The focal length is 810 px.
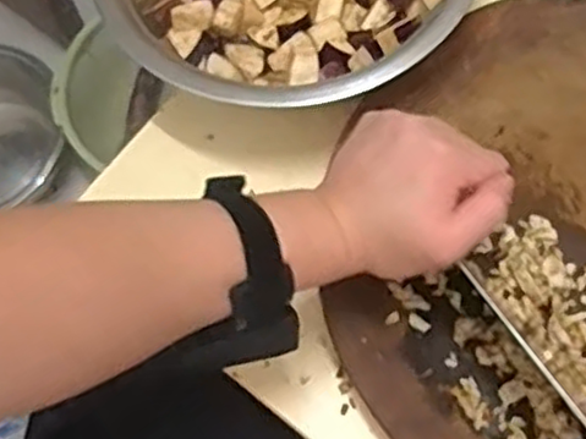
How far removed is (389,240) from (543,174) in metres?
0.167

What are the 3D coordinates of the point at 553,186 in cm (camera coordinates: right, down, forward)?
(17.5, -2.3, 53.4)

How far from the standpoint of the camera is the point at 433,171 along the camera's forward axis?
0.425 m

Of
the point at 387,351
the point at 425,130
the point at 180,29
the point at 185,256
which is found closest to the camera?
the point at 185,256

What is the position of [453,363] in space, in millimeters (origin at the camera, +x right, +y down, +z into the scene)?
(100, 87, 508)

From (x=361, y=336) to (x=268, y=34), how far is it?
0.237m

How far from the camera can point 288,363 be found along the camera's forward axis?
0.556 m

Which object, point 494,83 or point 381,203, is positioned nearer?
point 381,203

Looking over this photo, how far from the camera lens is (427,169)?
426 millimetres

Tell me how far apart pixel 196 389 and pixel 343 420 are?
0.097 m

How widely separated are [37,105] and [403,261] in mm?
895

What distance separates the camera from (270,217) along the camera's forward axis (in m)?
0.423

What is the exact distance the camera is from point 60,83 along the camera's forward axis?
1057 millimetres

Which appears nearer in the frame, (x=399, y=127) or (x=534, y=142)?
(x=399, y=127)

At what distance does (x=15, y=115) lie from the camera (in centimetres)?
119.9

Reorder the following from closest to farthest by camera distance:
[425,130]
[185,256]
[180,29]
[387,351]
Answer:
[185,256]
[425,130]
[387,351]
[180,29]

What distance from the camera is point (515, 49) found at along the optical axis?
22.34 inches

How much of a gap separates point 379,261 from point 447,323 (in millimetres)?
103

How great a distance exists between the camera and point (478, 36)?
0.575 metres

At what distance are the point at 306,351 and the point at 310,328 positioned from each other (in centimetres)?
1.5

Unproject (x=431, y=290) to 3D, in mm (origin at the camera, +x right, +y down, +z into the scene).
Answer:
(89, 44, 521)

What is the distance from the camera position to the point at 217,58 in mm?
585
